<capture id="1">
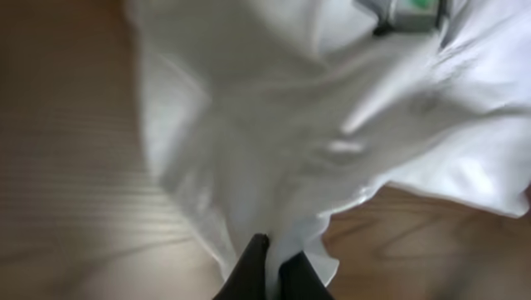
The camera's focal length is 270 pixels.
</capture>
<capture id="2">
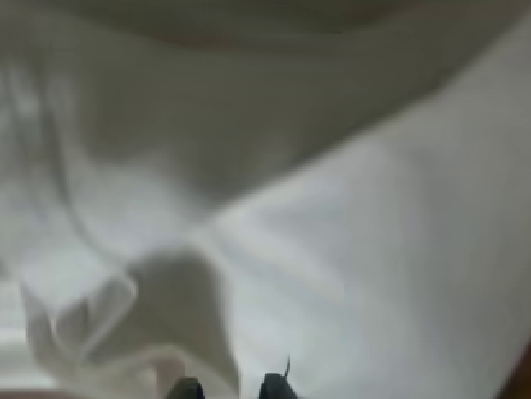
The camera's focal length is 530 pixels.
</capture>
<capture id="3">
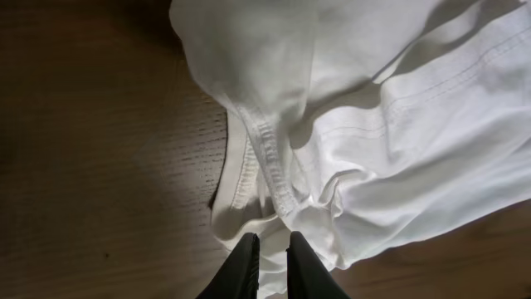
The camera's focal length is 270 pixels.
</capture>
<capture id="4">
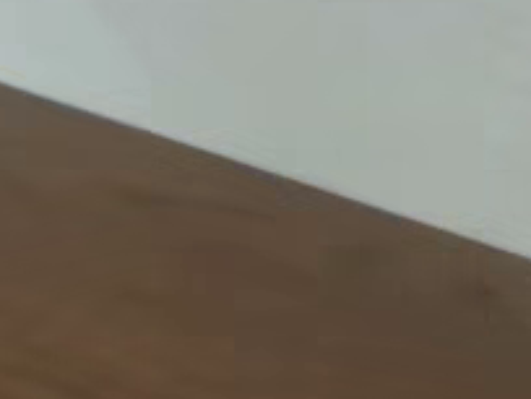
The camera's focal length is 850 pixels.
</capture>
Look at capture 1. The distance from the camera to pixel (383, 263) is 330 mm.
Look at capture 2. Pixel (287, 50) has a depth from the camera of 151 mm.
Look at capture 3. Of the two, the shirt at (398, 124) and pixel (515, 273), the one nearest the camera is the shirt at (398, 124).
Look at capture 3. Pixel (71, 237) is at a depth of 168 mm.
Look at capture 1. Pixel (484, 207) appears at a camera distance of 367 mm.
